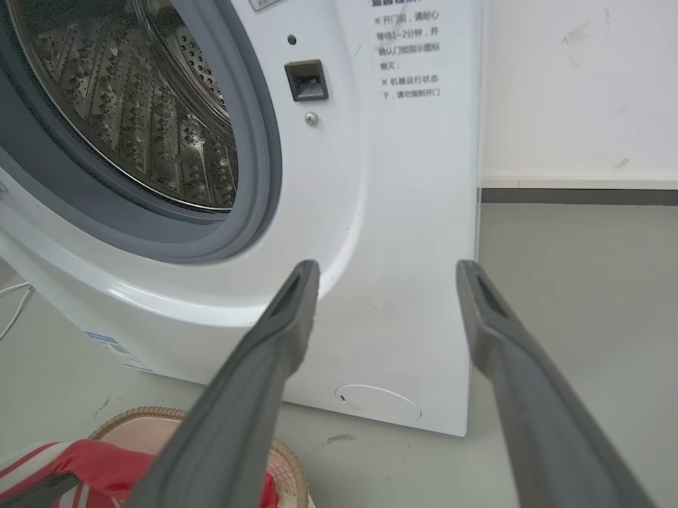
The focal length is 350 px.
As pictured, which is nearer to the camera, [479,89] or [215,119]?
[479,89]

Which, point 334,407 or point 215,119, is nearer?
point 334,407

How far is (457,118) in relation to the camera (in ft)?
0.573

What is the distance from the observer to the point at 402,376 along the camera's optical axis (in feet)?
1.248

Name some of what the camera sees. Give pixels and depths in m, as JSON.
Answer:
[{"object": "drum", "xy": [144, 128], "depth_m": 0.594}]

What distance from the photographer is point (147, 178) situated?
0.482 metres

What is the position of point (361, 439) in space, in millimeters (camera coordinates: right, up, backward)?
(33, -275, -515)

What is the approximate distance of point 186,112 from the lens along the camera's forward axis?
678 millimetres

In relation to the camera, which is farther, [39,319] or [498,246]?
[39,319]

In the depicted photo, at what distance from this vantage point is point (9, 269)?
3.583 ft

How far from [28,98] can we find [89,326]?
1.134 feet

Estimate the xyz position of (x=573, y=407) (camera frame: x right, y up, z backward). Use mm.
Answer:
(44, -29, -60)

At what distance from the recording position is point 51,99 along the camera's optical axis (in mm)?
413

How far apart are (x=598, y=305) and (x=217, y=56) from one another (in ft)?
2.211

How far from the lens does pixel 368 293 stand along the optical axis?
11.69 inches

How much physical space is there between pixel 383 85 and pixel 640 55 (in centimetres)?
69.4

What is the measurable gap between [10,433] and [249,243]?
717 mm

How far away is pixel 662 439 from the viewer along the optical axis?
0.401 meters
